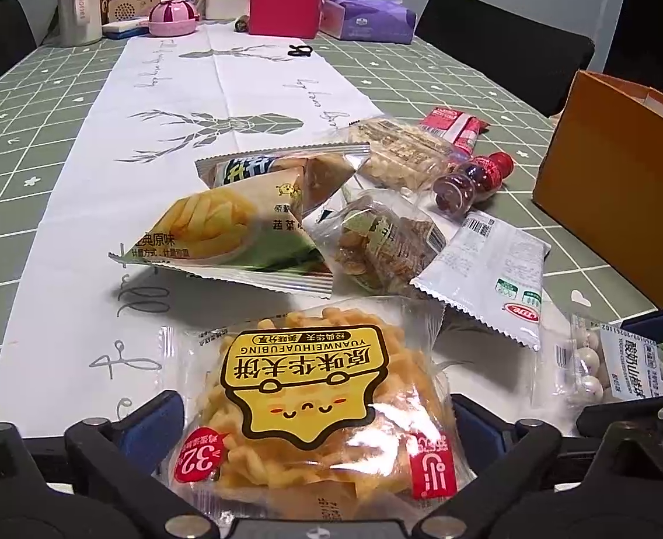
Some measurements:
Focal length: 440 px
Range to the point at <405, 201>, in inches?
11.3 inches.
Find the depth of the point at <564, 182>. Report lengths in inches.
11.5 inches.
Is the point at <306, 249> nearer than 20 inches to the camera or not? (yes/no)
Yes.
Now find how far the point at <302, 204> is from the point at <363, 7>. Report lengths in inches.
25.5 inches.
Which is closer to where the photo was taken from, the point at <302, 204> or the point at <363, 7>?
The point at <302, 204>.
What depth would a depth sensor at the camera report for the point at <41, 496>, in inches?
2.1 inches.
